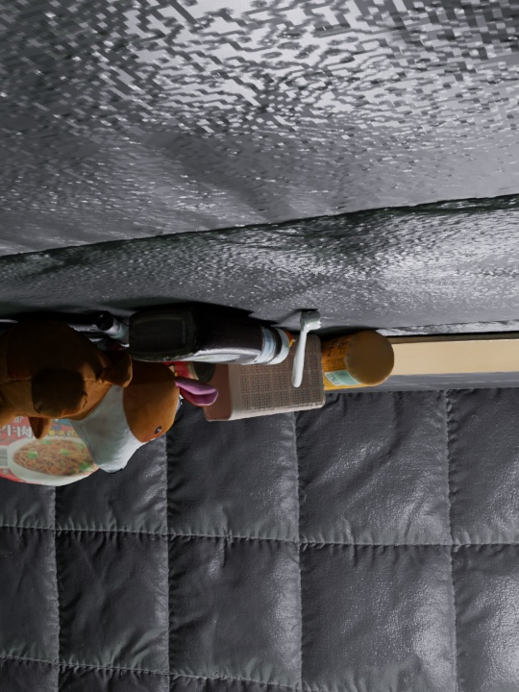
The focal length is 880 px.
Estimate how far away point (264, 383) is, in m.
0.89
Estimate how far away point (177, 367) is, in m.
0.88
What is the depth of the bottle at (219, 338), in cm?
76.6
